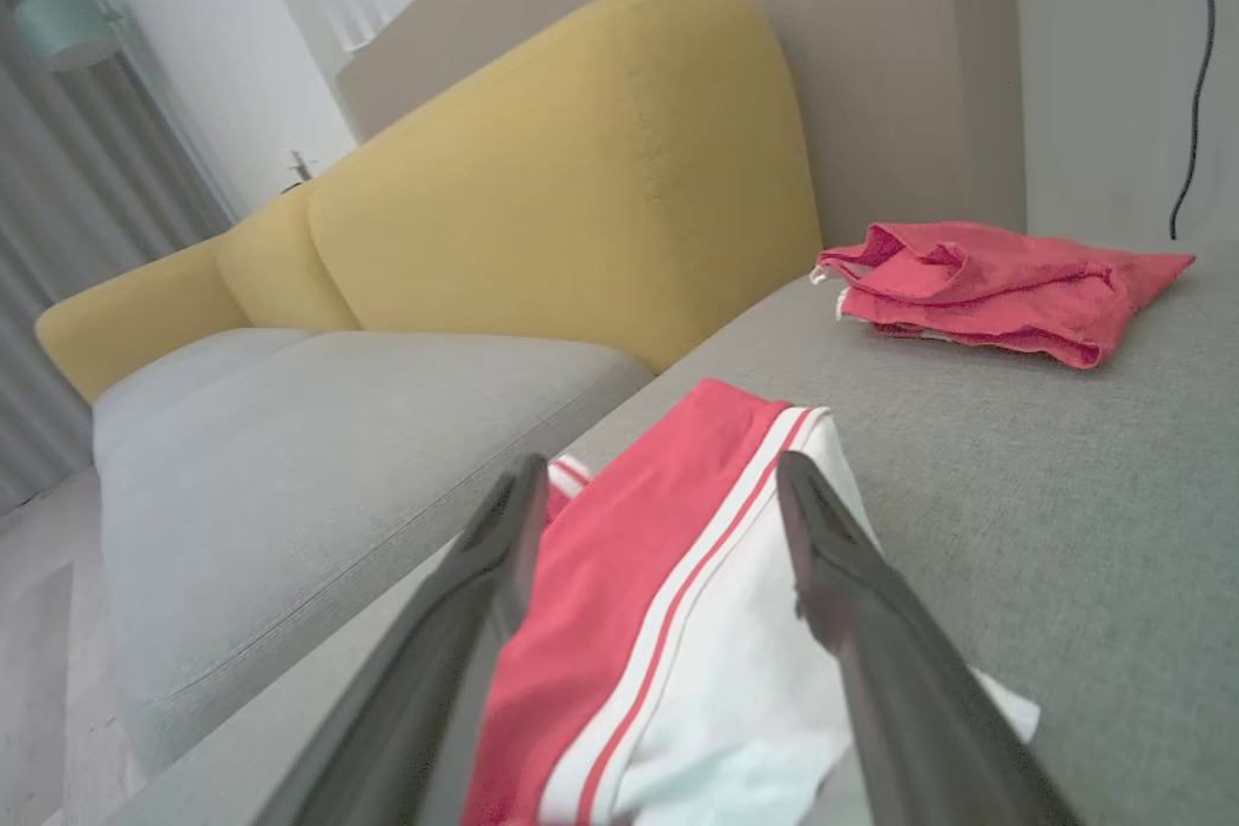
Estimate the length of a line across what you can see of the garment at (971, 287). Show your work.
Actual span ≈ 18.7 cm
Endpoints: (818, 264), (1137, 312)
Span in pixels = √((1137 − 818)² + (312 − 264)²) = 323 px
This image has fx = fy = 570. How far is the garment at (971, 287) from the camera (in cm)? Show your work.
Depth = focal length × actual span / span in pixels = 570 × 18.7 / 323 = 33.0 cm
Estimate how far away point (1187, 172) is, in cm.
67.0
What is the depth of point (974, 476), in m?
0.25
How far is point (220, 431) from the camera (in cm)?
80.0
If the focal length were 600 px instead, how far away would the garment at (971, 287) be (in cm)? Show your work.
Depth = focal length × actual span / span in pixels = 600 × 18.7 / 323 = 34.7 cm
